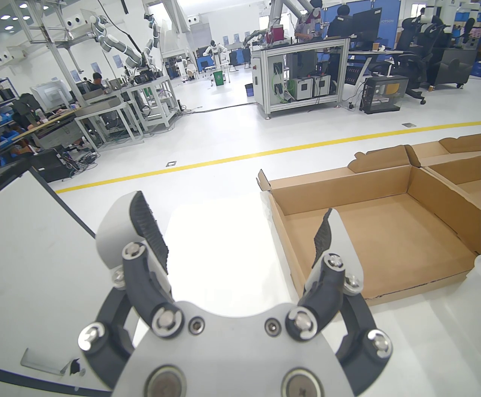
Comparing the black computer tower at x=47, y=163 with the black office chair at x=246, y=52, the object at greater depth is the black office chair.
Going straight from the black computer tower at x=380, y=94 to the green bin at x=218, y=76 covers 4.841 m.
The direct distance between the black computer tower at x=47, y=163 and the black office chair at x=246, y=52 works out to 6.191 m.
